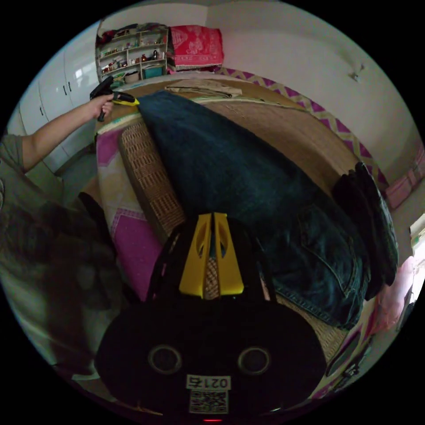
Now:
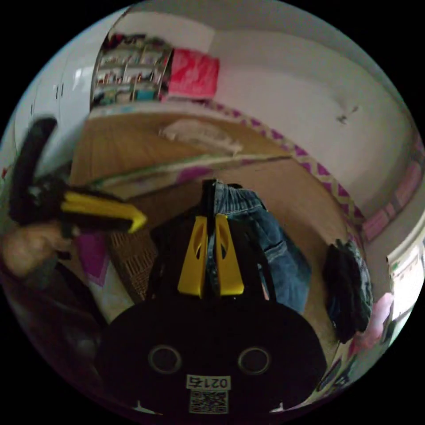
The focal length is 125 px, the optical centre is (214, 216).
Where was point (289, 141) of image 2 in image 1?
[304, 98]
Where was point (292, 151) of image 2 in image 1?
[309, 107]
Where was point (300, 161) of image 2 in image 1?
[318, 117]
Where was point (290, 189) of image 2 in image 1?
[297, 126]
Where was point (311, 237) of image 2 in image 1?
[318, 161]
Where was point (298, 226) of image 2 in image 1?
[302, 148]
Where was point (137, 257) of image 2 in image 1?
[132, 148]
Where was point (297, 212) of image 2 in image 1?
[302, 140]
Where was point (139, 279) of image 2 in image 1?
[129, 160]
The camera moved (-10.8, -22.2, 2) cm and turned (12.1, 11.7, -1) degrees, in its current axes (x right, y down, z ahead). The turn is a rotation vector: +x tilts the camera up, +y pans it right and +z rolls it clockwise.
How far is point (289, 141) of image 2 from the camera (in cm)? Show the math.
In image 1: (304, 98)
Lens distortion: too large to triangulate
Depth: about 147.9 cm
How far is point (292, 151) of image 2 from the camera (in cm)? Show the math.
In image 1: (309, 107)
Lens distortion: too large to triangulate
Depth: about 150.3 cm
